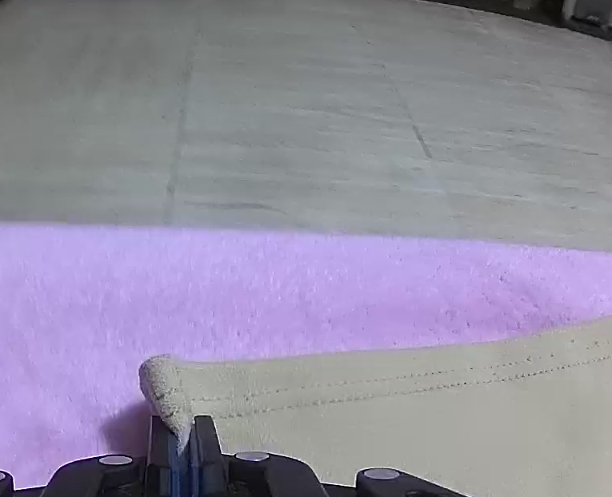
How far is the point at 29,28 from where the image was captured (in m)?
1.422

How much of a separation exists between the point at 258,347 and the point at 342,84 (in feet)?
3.802

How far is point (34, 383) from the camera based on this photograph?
0.561 feet

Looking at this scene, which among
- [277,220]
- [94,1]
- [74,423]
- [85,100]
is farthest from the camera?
[94,1]

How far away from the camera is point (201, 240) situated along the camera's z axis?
0.232 metres

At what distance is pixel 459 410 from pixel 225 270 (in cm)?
9.9

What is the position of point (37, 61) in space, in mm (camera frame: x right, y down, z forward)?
(-610, -455, 1259)

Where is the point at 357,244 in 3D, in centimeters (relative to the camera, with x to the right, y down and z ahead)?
(2.1, -0.2, 24.2)

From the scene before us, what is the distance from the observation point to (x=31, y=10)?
1536mm

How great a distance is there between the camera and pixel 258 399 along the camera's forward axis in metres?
0.170

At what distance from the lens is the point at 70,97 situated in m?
1.129

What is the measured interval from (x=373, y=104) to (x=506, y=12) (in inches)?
44.39

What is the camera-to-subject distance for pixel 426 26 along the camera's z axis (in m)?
1.702

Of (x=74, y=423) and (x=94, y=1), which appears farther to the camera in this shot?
(x=94, y=1)

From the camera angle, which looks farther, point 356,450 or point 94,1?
point 94,1

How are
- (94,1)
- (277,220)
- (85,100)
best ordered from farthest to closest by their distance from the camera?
(94,1)
(85,100)
(277,220)

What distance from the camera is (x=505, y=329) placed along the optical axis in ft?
0.711

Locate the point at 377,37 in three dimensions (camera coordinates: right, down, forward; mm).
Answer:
(209, -568, 1554)

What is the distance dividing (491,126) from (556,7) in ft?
3.769

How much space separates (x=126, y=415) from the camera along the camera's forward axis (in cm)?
16.8

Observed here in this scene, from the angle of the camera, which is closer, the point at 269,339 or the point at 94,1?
the point at 269,339

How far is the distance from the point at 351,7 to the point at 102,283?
5.627 feet

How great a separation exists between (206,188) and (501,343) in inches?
30.19
